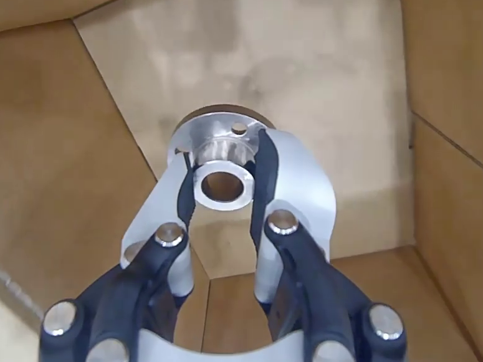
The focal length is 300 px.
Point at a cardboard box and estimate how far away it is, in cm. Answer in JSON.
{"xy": [9, 127], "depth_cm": 14.6}
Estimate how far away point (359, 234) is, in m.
0.287
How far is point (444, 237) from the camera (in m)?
0.218
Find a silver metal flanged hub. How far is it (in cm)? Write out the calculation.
Position in the image: (219, 138)
Opposite edges: (201, 204), (229, 105)
Size in the image = √((229 − 201)² + (204 − 105)²) = 103 px
Actual size ≈ 4.4 cm
Distance = focal length × actual size / size in the image = 300 × 4.4 / 103 = 12.8 cm
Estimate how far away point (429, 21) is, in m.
0.166
